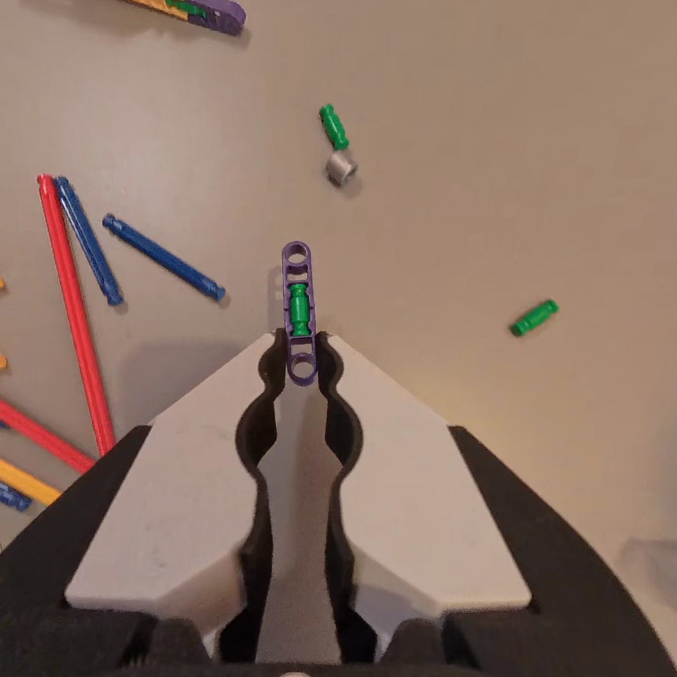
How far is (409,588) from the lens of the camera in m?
0.063

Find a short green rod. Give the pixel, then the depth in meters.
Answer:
[298, 309], 0.147 meters

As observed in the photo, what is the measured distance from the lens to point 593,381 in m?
0.186

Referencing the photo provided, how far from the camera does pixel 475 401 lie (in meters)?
0.181

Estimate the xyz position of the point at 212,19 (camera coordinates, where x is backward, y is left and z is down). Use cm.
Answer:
(-19.7, 5.2, -12.7)

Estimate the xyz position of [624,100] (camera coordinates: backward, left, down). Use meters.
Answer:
(-0.207, -0.113, -0.093)

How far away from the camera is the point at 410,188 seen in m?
0.195

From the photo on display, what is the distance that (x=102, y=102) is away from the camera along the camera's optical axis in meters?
0.193

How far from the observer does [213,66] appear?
0.199m

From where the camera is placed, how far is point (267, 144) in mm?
195

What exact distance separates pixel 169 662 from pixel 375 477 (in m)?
0.043

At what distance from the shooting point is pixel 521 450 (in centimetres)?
17.9

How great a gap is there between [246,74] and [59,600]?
0.202 metres

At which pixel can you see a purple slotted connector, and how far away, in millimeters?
(298,268), 153 millimeters
